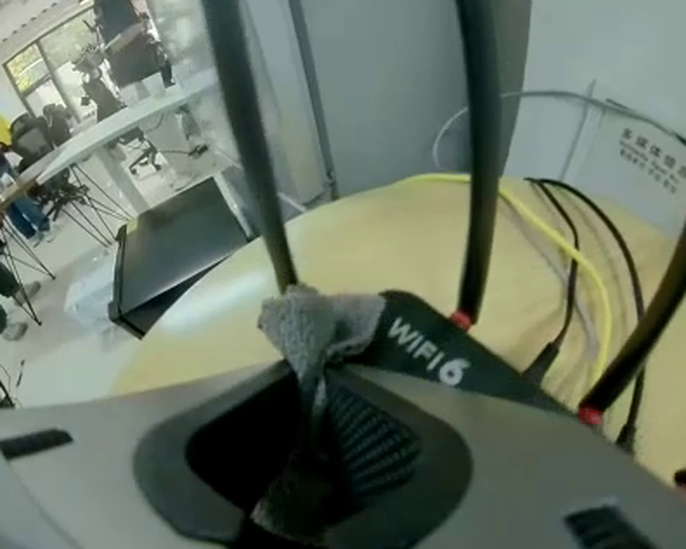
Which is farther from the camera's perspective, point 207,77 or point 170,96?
point 170,96

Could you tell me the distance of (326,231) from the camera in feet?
0.796

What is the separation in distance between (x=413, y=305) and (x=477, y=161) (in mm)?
81

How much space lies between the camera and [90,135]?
600 millimetres

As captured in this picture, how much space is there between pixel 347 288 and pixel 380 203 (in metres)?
0.103

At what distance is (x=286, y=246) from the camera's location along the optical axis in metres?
0.101

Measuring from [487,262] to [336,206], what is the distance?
179 mm

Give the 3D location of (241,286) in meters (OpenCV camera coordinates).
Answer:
(-0.086, 0.012, 0.215)

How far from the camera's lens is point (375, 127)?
312 mm

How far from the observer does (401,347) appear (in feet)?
0.443

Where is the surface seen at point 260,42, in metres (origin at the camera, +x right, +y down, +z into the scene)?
(-0.067, -0.195, 0.161)

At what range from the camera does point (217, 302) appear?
20.8 centimetres

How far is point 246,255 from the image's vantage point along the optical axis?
234mm

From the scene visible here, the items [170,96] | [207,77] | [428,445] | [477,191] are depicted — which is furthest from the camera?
[170,96]

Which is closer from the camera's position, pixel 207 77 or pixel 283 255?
pixel 283 255

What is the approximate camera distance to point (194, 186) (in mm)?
796

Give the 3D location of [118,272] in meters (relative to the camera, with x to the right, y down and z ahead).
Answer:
(-0.620, 0.019, 0.584)

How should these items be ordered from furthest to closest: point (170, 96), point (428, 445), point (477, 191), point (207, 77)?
1. point (170, 96)
2. point (207, 77)
3. point (477, 191)
4. point (428, 445)

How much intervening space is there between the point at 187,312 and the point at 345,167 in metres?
0.258

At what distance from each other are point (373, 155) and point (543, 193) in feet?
0.718

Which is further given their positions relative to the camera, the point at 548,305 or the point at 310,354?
the point at 548,305

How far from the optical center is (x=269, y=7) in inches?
5.60

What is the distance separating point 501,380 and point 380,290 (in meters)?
0.105
